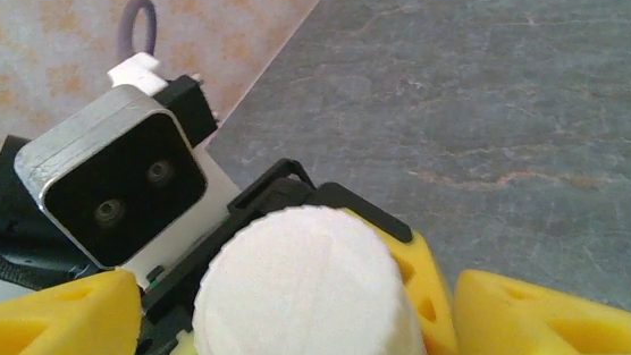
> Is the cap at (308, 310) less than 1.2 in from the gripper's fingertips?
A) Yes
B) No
A
